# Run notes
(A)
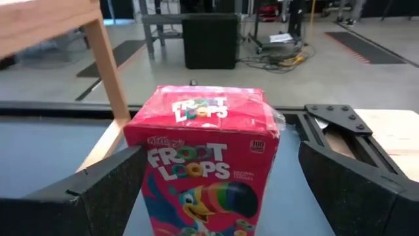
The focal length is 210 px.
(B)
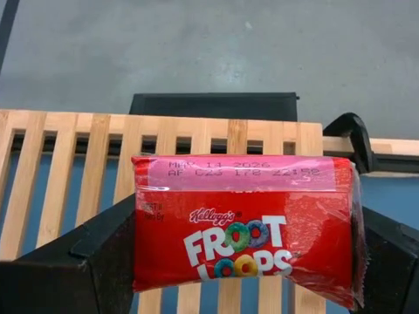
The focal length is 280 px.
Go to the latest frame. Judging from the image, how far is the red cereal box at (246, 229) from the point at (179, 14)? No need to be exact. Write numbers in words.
one hundred fifty-four centimetres

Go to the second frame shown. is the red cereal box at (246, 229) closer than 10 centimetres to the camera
yes

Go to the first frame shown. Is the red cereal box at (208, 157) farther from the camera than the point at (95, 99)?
no

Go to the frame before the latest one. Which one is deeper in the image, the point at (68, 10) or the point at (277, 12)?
the point at (277, 12)

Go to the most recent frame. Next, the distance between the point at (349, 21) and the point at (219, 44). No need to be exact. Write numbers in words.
sixty-four centimetres

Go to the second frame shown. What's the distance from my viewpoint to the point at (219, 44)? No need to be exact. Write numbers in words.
one hundred thirty-seven centimetres

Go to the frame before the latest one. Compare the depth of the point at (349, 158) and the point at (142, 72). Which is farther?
the point at (142, 72)

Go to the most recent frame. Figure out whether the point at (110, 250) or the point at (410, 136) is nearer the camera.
the point at (110, 250)

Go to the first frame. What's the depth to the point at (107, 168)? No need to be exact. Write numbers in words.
eight centimetres

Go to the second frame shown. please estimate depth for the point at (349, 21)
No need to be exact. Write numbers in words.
one hundred thirty-five centimetres

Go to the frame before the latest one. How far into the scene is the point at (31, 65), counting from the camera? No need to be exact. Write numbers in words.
two hundred seventy-three centimetres

